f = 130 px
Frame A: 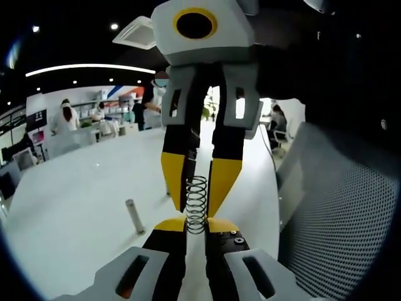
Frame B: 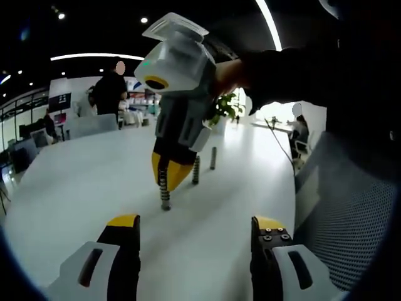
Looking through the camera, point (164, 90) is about 134mm away.
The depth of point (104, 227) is 130mm.
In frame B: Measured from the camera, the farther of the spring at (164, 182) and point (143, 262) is the spring at (164, 182).
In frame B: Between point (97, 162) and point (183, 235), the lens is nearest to point (183, 235).
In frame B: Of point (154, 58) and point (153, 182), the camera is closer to point (154, 58).
